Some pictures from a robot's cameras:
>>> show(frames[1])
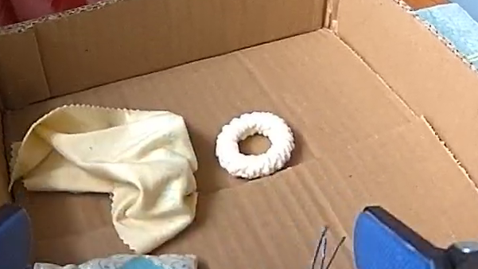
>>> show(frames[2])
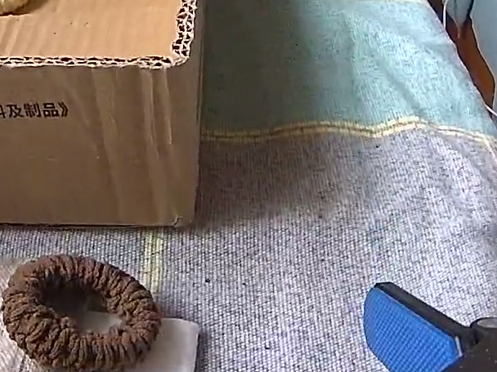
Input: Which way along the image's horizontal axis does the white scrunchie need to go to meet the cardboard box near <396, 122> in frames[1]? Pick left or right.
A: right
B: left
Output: A
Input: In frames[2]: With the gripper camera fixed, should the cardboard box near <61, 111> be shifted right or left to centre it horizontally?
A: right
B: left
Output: A
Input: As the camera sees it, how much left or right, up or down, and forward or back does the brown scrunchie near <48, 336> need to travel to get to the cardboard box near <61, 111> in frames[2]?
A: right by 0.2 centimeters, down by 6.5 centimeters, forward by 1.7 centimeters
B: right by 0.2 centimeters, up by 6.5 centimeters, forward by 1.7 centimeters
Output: B
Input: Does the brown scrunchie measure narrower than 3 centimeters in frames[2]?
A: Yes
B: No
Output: B
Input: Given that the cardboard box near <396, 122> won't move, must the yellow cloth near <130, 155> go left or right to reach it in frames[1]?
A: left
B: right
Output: B
